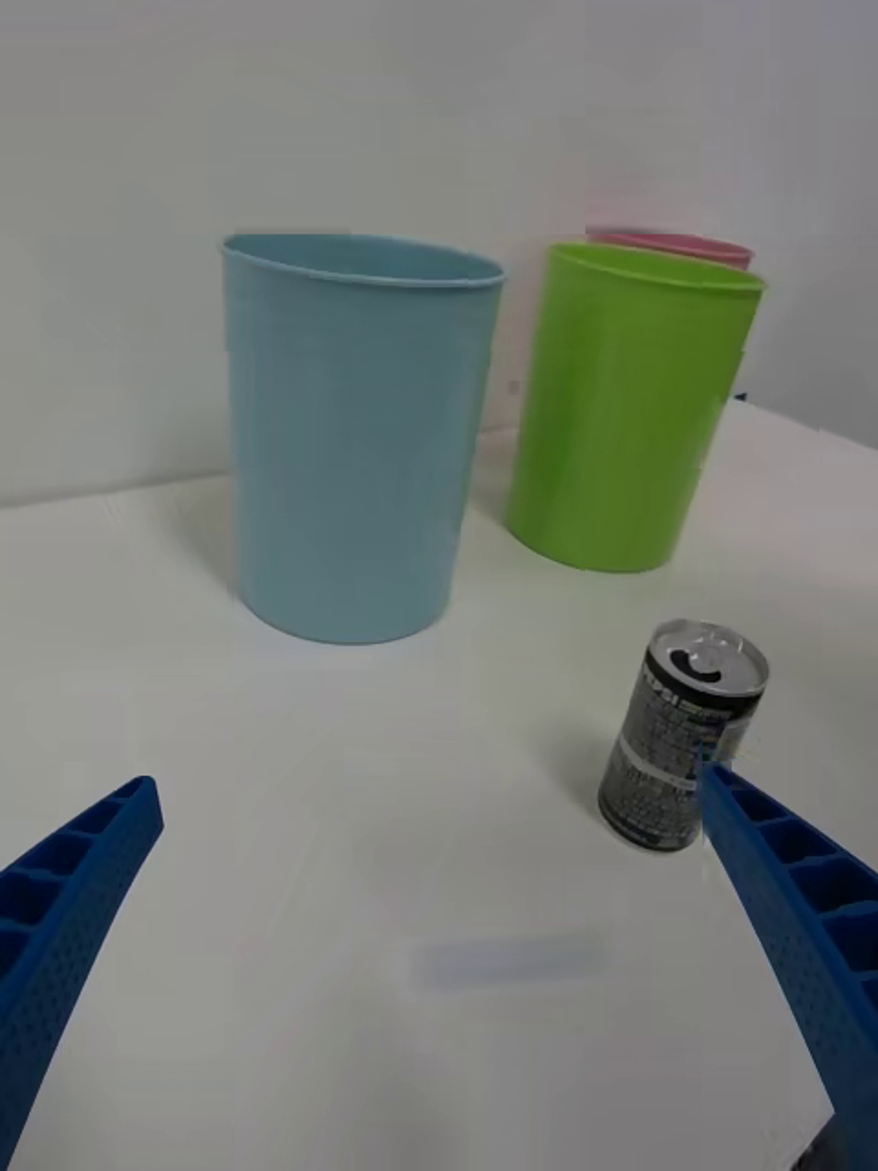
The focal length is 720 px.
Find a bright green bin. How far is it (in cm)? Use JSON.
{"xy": [626, 407], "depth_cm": 51.3}
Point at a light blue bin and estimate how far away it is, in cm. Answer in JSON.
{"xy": [357, 432], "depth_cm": 38.3}
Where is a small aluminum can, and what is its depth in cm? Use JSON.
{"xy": [679, 734], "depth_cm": 31.1}
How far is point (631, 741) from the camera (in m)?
0.33
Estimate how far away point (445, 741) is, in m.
0.40
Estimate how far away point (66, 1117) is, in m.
0.23
